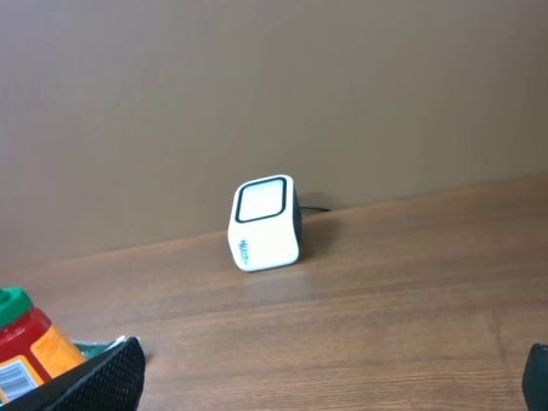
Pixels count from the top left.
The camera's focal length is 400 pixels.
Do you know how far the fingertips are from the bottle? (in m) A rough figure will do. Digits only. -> 0.27
